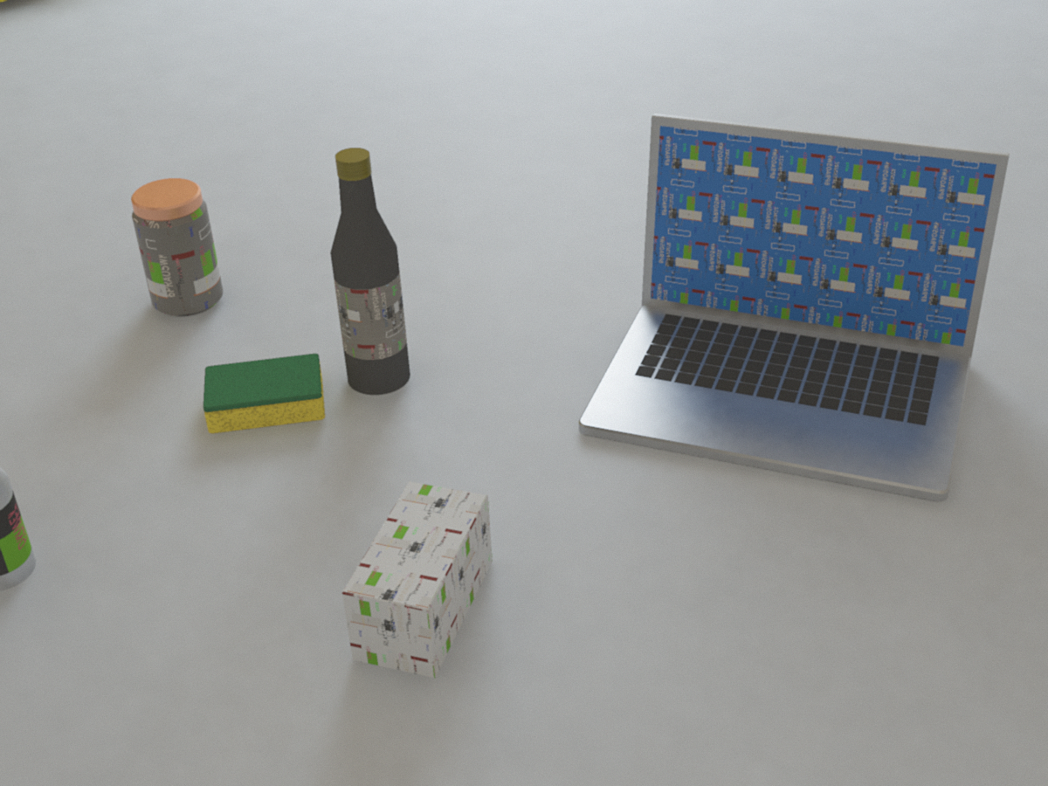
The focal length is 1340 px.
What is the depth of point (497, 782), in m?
0.890
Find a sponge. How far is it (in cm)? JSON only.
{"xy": [263, 393], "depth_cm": 121.4}
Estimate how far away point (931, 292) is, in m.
1.239
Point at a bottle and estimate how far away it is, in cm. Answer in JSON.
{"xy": [368, 284], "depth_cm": 118.9}
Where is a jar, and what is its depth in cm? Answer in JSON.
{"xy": [176, 246], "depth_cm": 133.3}
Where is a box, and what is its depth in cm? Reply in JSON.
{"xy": [418, 579], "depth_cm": 95.2}
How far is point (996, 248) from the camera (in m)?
1.439
